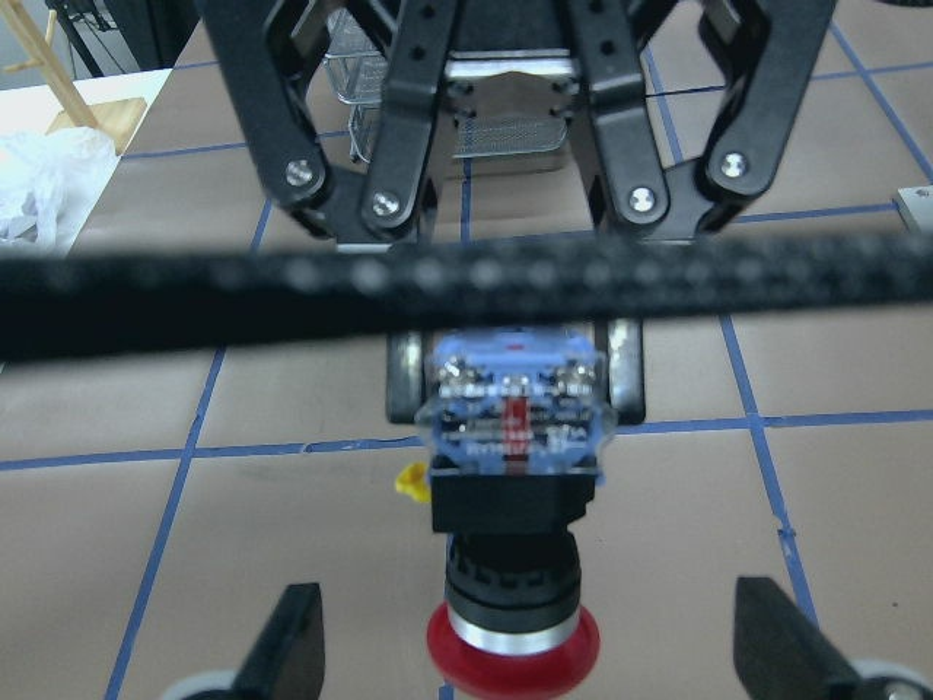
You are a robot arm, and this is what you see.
The distance separating the button at <510, 495> from the fingertips is 4.9 cm.
